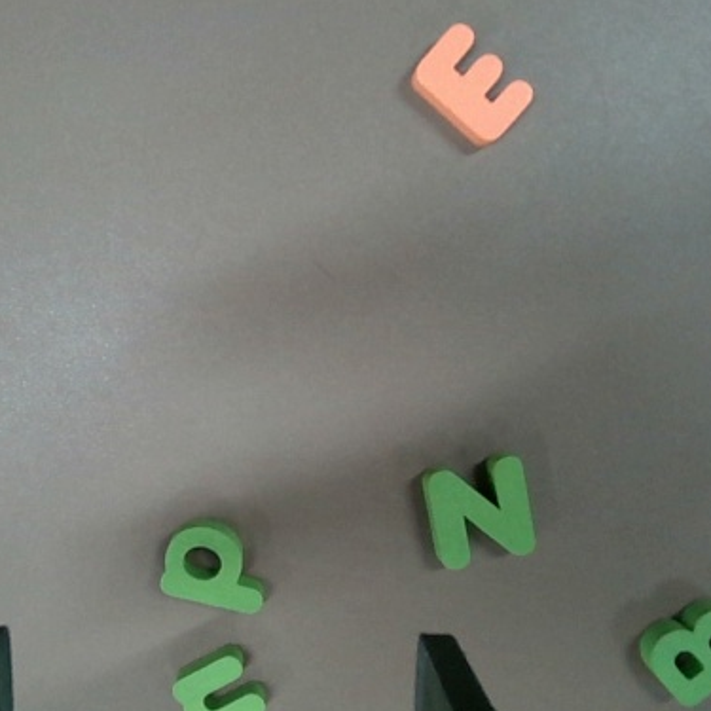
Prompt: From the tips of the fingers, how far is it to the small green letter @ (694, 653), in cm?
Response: 16.0 cm

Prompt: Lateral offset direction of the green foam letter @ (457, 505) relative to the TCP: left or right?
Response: right

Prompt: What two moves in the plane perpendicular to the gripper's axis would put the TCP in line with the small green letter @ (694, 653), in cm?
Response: right 14.6 cm, down 2.4 cm

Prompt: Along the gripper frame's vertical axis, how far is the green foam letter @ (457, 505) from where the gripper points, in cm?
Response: up 2.3 cm

